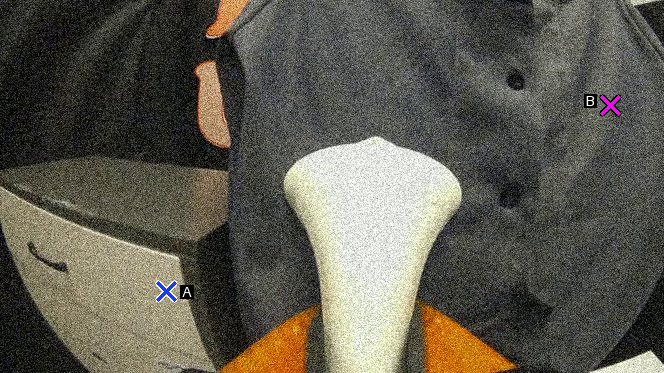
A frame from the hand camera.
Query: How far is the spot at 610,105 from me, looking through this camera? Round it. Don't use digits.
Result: Seventeen centimetres.
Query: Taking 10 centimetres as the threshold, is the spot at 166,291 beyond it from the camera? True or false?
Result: True.
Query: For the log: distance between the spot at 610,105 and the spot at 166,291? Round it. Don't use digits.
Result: Forty-six centimetres.
